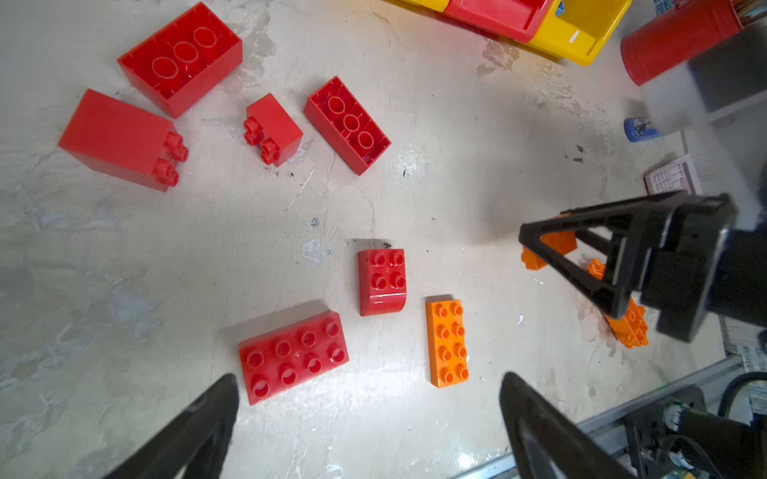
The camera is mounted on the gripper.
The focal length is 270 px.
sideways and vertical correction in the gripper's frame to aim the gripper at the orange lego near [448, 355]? 68 mm to the right, then 98 mm down
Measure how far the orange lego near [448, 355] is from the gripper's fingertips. 152 mm
